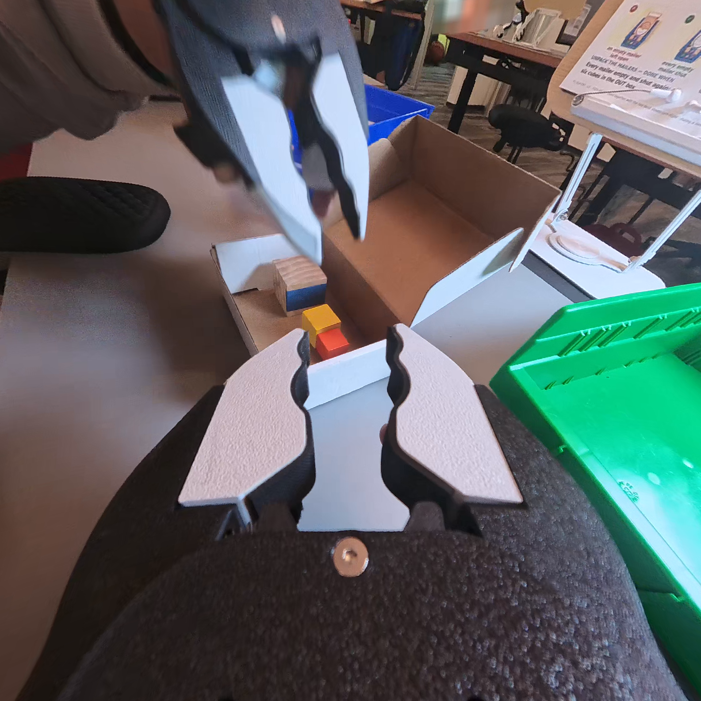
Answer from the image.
Q: Determine whether the yellow cube located at [321, 321] is positioned farther from the camera than the open cardboard mailer box located at [349, 373]. Reply YES or NO.
A: YES
Q: Looking at this photo, what's the depth of the point at [2, 677]?
A: roughly 126 mm
Q: depth check: the point at [627, 270] vs the red cube located at [332, 343], which is farther
A: the point at [627, 270]
Q: Please report how much more distance separates the camera from the sheet located at [629, 76] than from the green bin located at [614, 425].
A: roughly 82 mm
Q: Is the camera more than 70 mm away from the point at [197, 134]? Reply YES or NO.
A: YES
Q: Given the point at [632, 317] and the point at [88, 498], return the one closer to the camera.
A: the point at [88, 498]
Q: Estimate the camera's range to the point at [341, 314].
A: roughly 294 mm
